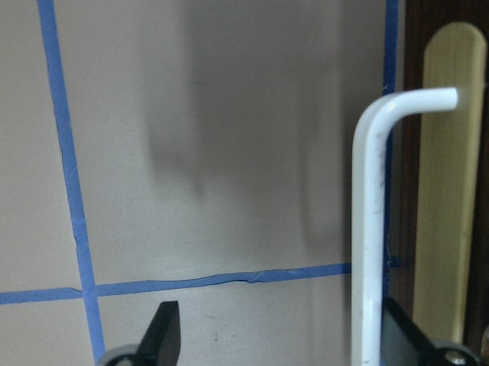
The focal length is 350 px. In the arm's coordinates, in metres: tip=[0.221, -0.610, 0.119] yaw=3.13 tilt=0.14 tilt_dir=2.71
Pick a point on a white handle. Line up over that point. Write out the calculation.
White handle: at (387, 110)
Where the gripper would land: (242, 229)
Offset right in the image ~ 0.055 m
Offset up in the image ~ 0.089 m
Image right, in the arm's axes = (cos(yaw), sin(yaw)) = (cos(3.13), sin(3.13)) = (-1.000, 0.012)
Image up, in the arm's axes = (-sin(yaw), cos(yaw)) = (-0.012, -1.000)
Move = offset right * image right + offset up * image up = 0.055 * (-1.000, 0.012) + 0.089 * (-0.012, -1.000) = (-0.056, -0.088) m
Target = tip + move = (0.221, -0.610) + (-0.056, -0.088) = (0.165, -0.698) m
Length of the move = sqrt((-0.056)**2 + (-0.088)**2) = 0.104 m
Lined up before the move (within 0.02 m)? 0.104 >= 0.02, so no
